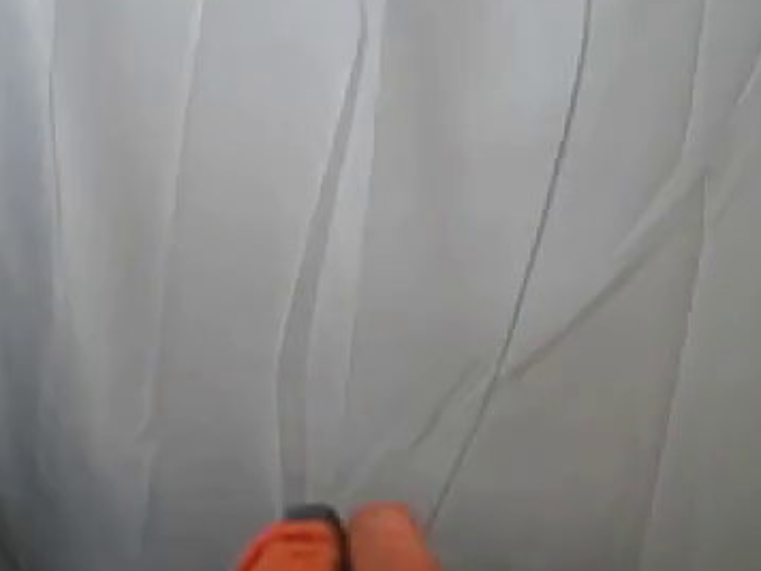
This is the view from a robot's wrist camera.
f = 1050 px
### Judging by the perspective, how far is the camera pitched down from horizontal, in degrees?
5

